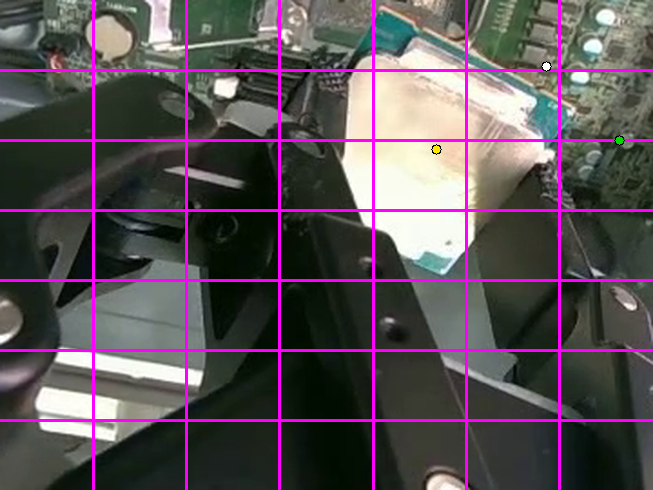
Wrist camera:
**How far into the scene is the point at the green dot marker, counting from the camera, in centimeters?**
33.0

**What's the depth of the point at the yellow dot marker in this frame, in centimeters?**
14.4

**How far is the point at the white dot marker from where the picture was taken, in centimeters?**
30.9

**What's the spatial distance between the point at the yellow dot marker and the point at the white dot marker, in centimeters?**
19.1

